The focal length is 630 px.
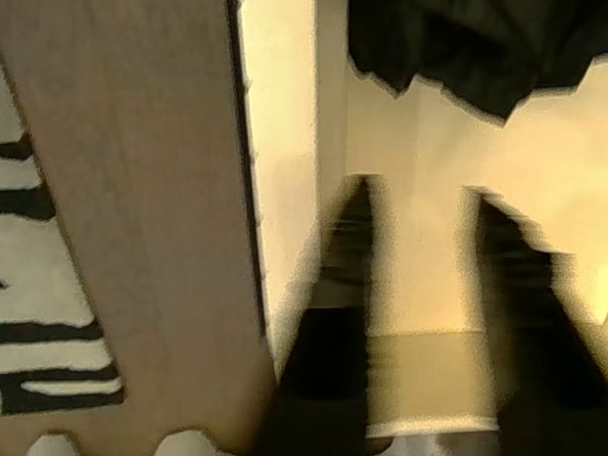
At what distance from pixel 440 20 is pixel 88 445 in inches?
34.38

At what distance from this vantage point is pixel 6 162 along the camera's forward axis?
0.634m

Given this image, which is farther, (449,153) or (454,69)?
(449,153)

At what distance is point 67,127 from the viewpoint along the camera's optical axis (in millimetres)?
619

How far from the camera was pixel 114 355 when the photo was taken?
81.0cm

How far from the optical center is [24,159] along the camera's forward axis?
24.98 inches

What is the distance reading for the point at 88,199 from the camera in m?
0.669

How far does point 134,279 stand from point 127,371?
0.160 meters

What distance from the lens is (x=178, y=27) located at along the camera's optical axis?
56.7cm

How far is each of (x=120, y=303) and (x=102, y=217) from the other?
4.91 inches

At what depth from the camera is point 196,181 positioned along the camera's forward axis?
66.5cm

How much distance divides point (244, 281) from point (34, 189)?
0.803 feet

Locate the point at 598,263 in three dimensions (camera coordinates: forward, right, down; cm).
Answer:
(36.6, 17.9, 2.1)

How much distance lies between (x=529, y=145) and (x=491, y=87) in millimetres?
109

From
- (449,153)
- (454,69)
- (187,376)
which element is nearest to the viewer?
(454,69)

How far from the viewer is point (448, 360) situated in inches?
15.35

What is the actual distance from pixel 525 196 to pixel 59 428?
0.765m

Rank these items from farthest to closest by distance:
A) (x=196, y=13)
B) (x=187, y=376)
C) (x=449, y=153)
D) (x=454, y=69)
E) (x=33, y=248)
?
1. (x=187, y=376)
2. (x=33, y=248)
3. (x=196, y=13)
4. (x=449, y=153)
5. (x=454, y=69)

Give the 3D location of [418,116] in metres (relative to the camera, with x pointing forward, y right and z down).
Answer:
(0.298, 0.055, -0.053)

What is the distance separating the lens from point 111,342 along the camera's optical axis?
2.612 feet

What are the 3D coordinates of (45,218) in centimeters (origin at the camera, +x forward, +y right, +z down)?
(67.8, -26.5, -0.9)

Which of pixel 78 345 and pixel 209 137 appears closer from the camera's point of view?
pixel 209 137

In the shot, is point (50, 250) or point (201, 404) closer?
point (50, 250)
